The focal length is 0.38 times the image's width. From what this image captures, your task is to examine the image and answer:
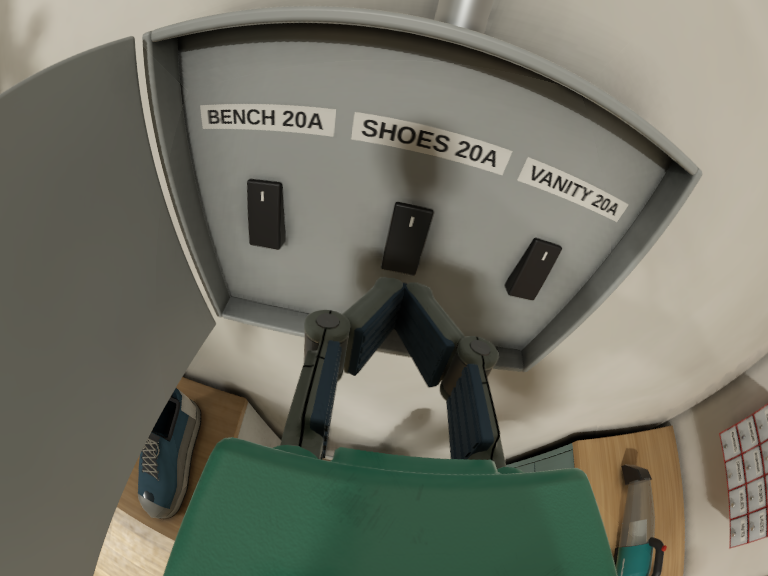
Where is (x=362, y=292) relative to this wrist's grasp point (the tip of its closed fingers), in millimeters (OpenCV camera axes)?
(-21, -8, 66)

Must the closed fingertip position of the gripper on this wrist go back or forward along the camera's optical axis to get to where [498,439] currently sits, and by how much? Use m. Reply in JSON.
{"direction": "back", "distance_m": 0.062}

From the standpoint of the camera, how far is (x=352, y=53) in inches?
3.40

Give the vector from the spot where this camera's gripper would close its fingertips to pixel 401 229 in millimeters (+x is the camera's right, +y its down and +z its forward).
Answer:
(2, -40, 18)

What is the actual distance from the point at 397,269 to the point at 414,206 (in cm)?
3.7

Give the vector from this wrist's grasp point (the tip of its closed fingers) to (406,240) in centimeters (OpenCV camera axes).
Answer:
(0.5, -3.5, 2.1)

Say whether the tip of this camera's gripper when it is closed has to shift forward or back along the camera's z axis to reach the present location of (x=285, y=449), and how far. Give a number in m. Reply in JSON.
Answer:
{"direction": "back", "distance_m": 0.075}

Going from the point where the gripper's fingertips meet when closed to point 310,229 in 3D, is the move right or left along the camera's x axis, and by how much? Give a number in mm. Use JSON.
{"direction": "left", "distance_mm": 48}

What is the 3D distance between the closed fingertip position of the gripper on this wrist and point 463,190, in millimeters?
65

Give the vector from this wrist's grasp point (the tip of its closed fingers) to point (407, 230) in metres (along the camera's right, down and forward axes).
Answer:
(0.005, -0.039, 0.018)

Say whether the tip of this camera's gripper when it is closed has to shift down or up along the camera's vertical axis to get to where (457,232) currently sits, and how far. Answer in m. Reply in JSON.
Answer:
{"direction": "up", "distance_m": 0.040}

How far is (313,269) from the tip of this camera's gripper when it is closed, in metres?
0.078

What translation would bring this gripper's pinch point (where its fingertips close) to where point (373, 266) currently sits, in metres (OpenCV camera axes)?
(-0.013, -0.023, 0.047)

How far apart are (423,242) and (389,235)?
0.018 metres

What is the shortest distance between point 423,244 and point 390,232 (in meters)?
0.018

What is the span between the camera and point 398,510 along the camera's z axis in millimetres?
33

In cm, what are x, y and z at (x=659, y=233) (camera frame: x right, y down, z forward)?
(14.4, -2.8, 10.1)

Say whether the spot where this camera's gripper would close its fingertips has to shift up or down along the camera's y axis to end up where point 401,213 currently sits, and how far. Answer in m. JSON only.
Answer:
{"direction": "up", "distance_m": 0.047}

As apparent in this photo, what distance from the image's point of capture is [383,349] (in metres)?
0.209

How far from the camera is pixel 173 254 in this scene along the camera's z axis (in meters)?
0.133
